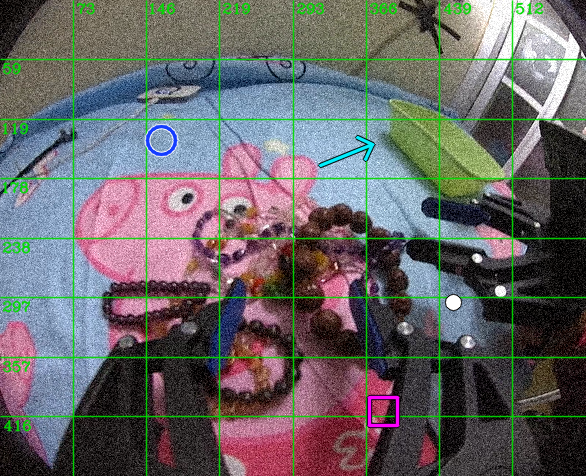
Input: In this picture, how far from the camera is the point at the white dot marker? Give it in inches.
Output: about 5.8 inches
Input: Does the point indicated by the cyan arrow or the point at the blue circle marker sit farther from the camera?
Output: the point indicated by the cyan arrow
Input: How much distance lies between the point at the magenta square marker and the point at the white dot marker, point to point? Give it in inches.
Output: about 4.1 inches
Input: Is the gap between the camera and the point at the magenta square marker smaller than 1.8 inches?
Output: no
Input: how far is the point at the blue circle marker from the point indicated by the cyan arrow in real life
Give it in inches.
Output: about 9.8 inches
